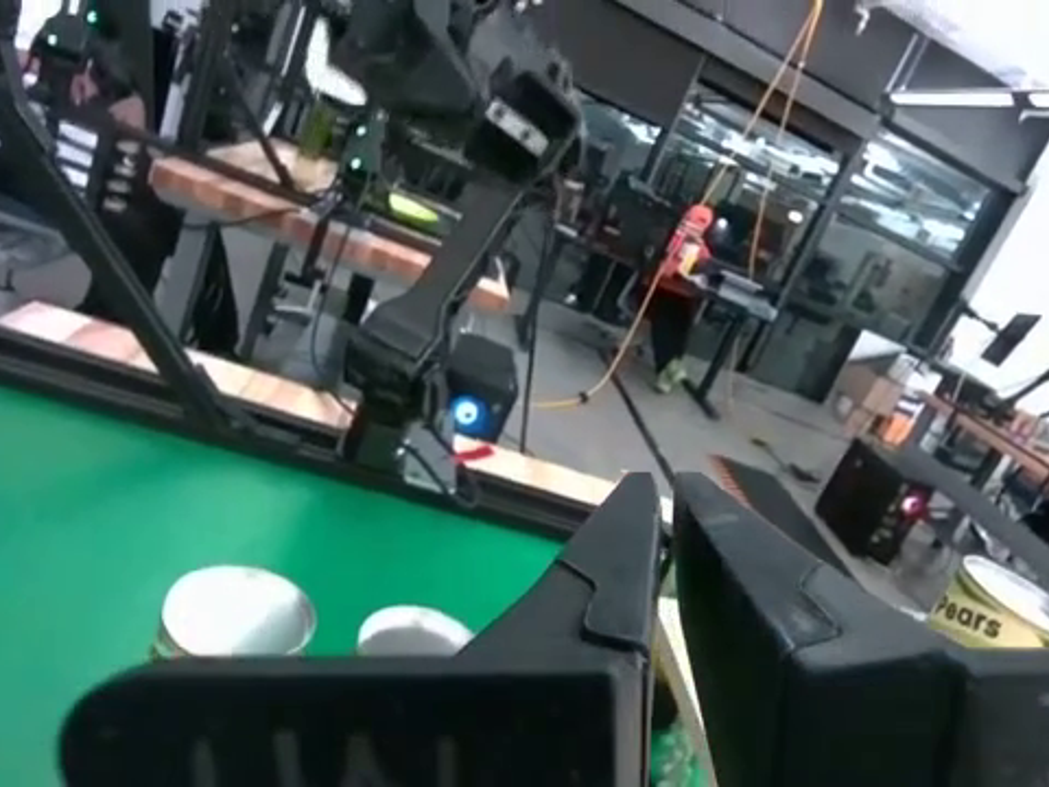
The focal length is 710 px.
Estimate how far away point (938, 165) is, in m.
4.879
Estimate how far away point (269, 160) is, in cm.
177.1
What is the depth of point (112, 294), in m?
0.574
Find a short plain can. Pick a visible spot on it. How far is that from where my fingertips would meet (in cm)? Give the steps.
Where the fingertips would meet: pixel (684, 511), depth: about 10.9 cm
Short plain can: pixel (405, 630), depth: about 38.7 cm
Forward = object depth - fingertip depth = 38.7 - 10.9 = 27.8 cm
Right of the fingertips: about -12.5 cm
Down from the fingertips: about 11.3 cm
Total distance = sqrt(forward^2 + right^2 + down^2) = sqrt(27.8^2 + (-12.5)^2 + 11.3^2) = 32.5 cm
